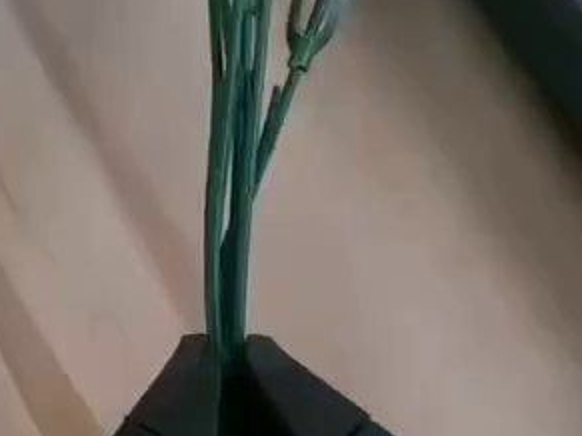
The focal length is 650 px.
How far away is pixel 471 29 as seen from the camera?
16.2 centimetres

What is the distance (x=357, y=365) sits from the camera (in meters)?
0.148

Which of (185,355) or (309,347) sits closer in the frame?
(185,355)

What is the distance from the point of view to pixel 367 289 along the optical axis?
151mm

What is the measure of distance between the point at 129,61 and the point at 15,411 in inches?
3.48

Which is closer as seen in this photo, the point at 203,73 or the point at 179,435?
the point at 179,435

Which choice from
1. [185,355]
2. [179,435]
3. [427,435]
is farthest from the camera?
[427,435]

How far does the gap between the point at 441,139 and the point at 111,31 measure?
0.083 m

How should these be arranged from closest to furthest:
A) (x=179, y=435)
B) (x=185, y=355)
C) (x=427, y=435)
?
1. (x=179, y=435)
2. (x=185, y=355)
3. (x=427, y=435)

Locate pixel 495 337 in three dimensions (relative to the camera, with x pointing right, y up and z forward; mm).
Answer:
(44, -26, 151)

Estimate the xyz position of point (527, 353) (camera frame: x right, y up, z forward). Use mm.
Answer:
(50, -30, 150)

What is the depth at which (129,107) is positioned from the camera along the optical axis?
0.155 meters

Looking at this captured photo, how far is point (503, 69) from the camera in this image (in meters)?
0.161

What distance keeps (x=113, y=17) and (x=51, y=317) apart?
0.075 meters

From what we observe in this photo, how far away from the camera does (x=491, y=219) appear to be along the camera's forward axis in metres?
0.155

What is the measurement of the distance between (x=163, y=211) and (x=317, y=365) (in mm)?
50

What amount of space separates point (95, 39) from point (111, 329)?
71 millimetres

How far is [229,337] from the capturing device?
0.103 metres

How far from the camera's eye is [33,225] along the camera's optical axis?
0.488 feet

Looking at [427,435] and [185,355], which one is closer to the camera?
[185,355]

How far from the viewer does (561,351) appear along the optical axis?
15.1 cm

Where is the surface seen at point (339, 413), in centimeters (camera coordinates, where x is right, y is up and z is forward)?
(0.5, -2.3, 7.8)
